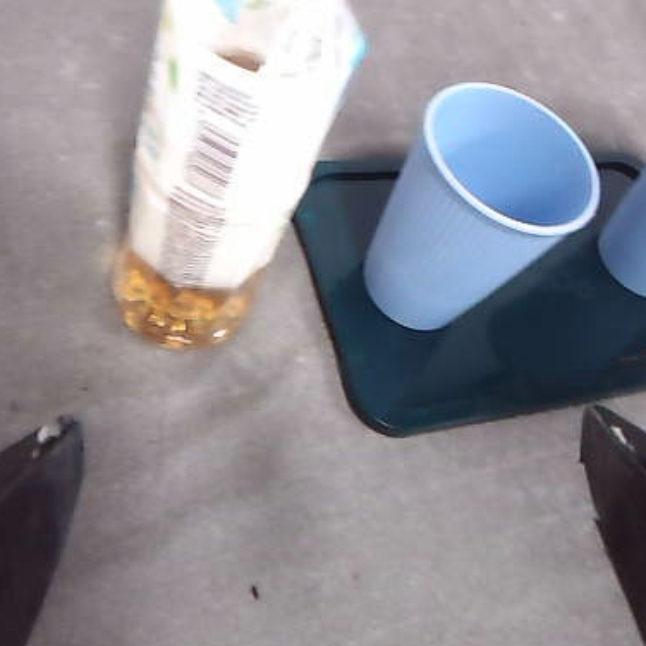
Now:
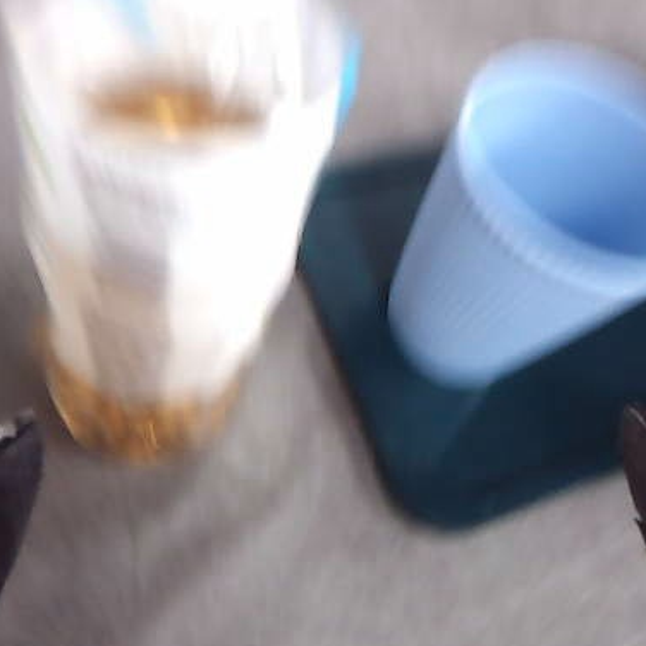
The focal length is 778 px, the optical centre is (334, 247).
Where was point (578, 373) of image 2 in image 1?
[504, 337]
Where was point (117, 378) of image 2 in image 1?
[175, 267]
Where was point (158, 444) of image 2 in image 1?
[188, 337]
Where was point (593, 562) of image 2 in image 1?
[499, 469]
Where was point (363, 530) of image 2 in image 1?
[329, 420]
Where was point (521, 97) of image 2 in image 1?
[473, 114]
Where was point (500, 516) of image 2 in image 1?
[432, 423]
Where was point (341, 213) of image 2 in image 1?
[335, 199]
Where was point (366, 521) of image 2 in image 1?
[332, 415]
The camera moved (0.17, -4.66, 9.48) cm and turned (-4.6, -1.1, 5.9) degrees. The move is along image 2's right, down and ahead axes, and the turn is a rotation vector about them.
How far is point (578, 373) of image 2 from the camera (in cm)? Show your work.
Same point in image 1: (504, 337)
Lens distortion: small
Without the rotation = (504, 337) rotated by (4.6, 1.1, -5.9) degrees = (524, 256)
Disparity in y = 256 − 373 = -117 px
Pixels from centre = 256 − 247 = 9 px
Depth = (focal length × move down − pixels from centre × move ahead) / disparity = (778 × (-4.66) − 9 × 9.48) / (-117) = (-3625.48 − 85.32) / (-117) = -3710.8 / (-117) = 31.7 cm
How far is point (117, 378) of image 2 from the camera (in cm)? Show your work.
Same point in image 1: (175, 267)
Lens distortion: small
Without the rotation = (175, 267) rotated by (4.6, 1.1, -5.9) degrees = (190, 220)
Disparity in y = 220 − 378 = -158 px
Pixels from centre = 220 − 247 = -27 px
Depth = (focal length × move down − pixels from centre × move ahead) / disparity = (778 × (-4.66) − (-27) × 9.48) / (-158) = (-3625.48 − (-255.96)) / (-158) = -3369.52 / (-158) = 21.3 cm
